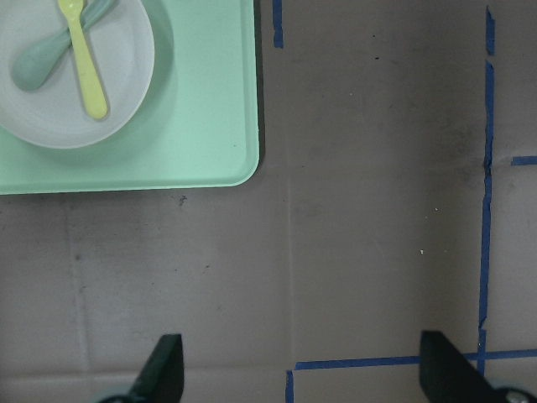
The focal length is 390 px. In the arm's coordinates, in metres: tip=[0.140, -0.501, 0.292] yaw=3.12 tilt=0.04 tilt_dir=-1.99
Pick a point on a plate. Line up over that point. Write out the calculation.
Plate: at (47, 117)
Going straight down, the gripper lands at: (278, 236)
Error right in the image ≈ -0.252 m
Error up in the image ≈ 0.140 m
Image right, in the arm's axes = (cos(yaw), sin(yaw)) = (cos(3.12), sin(3.12)) = (-1.000, 0.022)
Image up, in the arm's axes = (-sin(yaw), cos(yaw)) = (-0.022, -1.000)
Move = error right × image right + error up × image up = -0.252 × (-1.000, 0.022) + 0.140 × (-0.022, -1.000) = (0.249, -0.146) m
New position = tip + move = (0.140, -0.501) + (0.249, -0.146) = (0.389, -0.647) m
Distance to move = √(0.249² + (-0.146)²) = 0.289 m
Already lined up (within 0.02 m)? 0.289 ≥ 0.02, so no
